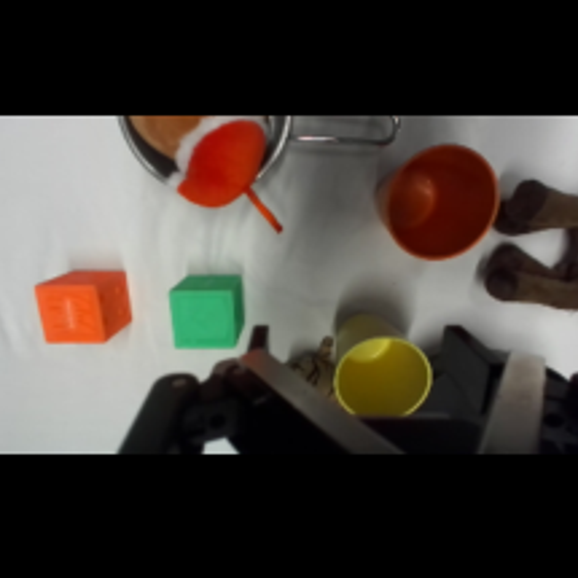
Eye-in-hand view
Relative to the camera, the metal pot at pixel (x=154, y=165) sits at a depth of 0.267 m.
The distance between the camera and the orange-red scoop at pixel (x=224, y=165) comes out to 0.224 m.
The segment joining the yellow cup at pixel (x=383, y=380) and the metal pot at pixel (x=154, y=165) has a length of 0.286 m.
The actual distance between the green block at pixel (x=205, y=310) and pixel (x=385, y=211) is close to 0.175 m.
